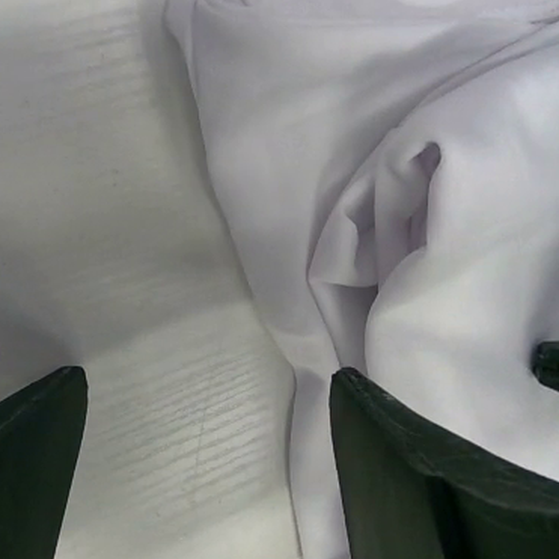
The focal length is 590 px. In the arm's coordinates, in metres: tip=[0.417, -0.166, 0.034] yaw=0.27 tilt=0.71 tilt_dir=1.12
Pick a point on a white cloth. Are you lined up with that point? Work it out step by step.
White cloth: at (463, 169)
Going straight down, the gripper lands at: (177, 355)
Gap right in the picture: about 0.050 m
Gap up in the picture: about 0.052 m
Picture right, in the arm's axes = (cos(yaw), sin(yaw)) = (cos(0.27), sin(0.27)) = (0.964, 0.267)
Picture up, in the arm's axes = (-sin(yaw), cos(yaw)) = (-0.267, 0.964)
Move = gap right * picture right + gap up * picture up = 0.050 * (0.964, 0.267) + 0.052 * (-0.267, 0.964) = (0.034, 0.063) m
New position = tip + move = (0.417, -0.166) + (0.034, 0.063) = (0.451, -0.103) m
Length of the move = sqrt(0.034^2 + 0.063^2) = 0.072 m
Lined up (within 0.02 m)? 0.072 >= 0.02, so no
